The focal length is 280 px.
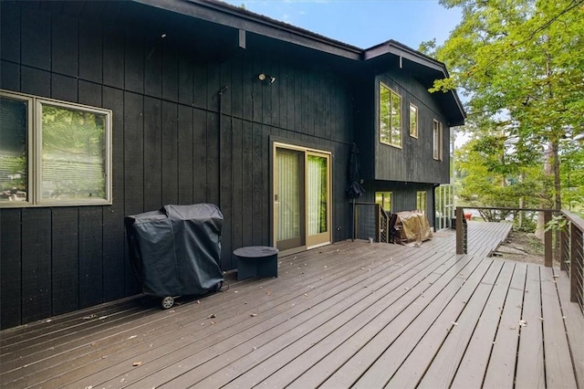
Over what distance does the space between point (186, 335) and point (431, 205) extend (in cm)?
1182

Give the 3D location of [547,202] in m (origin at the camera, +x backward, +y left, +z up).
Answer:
(-10.55, -9.61, -0.29)

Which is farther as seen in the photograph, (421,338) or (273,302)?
(273,302)

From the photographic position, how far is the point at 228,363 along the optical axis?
6.11 ft

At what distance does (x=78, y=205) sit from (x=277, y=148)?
3.02m

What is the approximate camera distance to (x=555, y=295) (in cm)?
312

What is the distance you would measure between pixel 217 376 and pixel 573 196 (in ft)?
31.3

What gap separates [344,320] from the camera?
250 centimetres

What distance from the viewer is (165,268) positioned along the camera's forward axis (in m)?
2.73

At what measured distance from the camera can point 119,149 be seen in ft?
9.78

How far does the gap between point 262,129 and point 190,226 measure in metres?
2.27

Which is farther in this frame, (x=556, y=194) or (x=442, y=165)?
(x=442, y=165)

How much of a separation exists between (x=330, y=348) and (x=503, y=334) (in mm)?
1439

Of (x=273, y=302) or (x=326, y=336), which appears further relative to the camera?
(x=273, y=302)

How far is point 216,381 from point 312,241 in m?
4.00

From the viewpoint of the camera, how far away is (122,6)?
2725 mm

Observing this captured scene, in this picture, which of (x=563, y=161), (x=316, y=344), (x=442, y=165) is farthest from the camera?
(x=442, y=165)

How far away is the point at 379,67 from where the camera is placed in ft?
20.2

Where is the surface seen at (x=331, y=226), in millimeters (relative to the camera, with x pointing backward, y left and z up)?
(-6055, -859, -701)

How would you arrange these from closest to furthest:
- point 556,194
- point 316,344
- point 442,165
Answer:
point 316,344 < point 556,194 < point 442,165

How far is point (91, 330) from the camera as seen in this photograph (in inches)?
91.6

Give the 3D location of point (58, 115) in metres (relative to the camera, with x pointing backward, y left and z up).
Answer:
(-2.63, 2.19, 0.74)

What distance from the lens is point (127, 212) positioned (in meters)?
3.05
